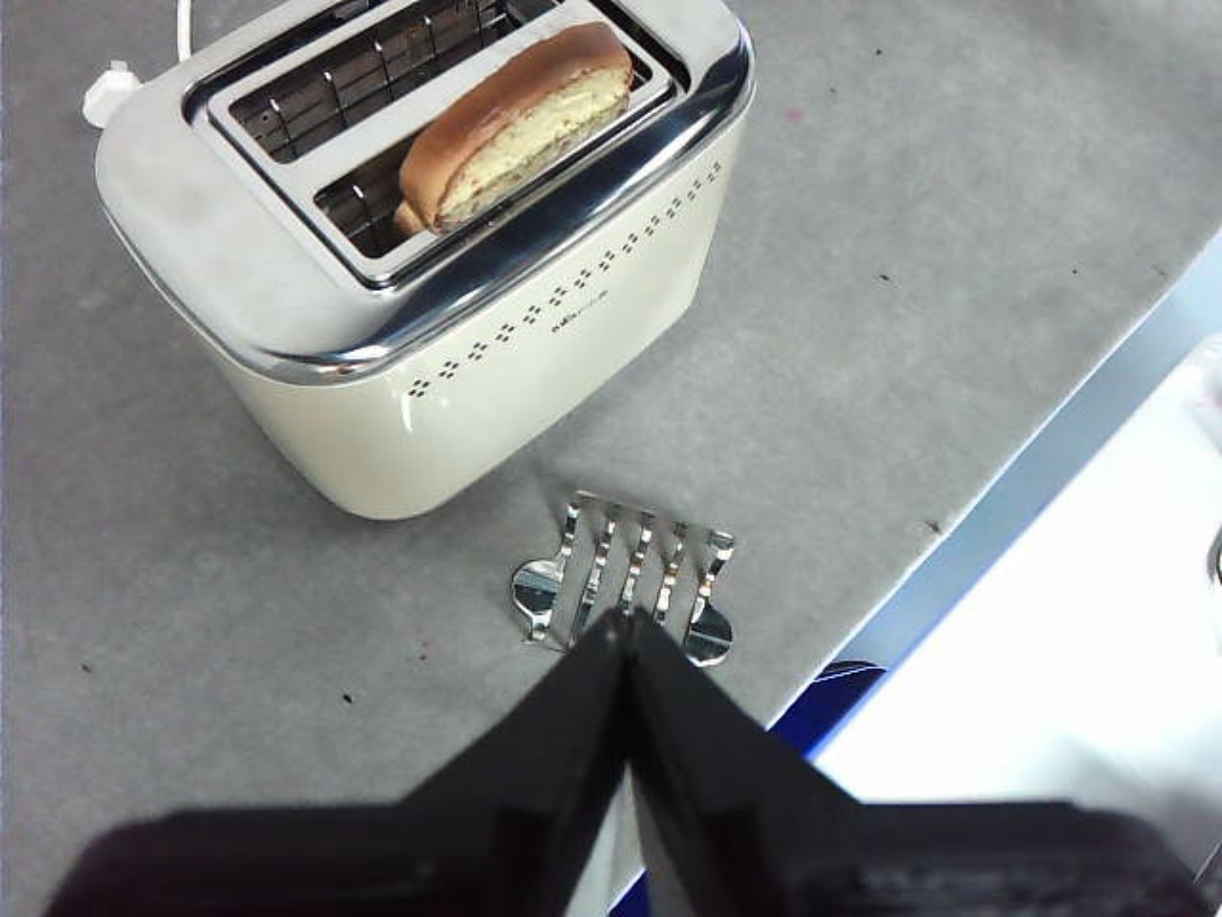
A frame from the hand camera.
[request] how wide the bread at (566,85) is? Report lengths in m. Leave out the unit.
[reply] 0.037
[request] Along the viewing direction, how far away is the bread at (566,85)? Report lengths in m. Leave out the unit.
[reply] 0.305
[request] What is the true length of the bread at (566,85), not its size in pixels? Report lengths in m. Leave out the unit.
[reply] 0.093
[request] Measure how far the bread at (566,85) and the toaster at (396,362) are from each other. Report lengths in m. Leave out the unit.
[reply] 0.114
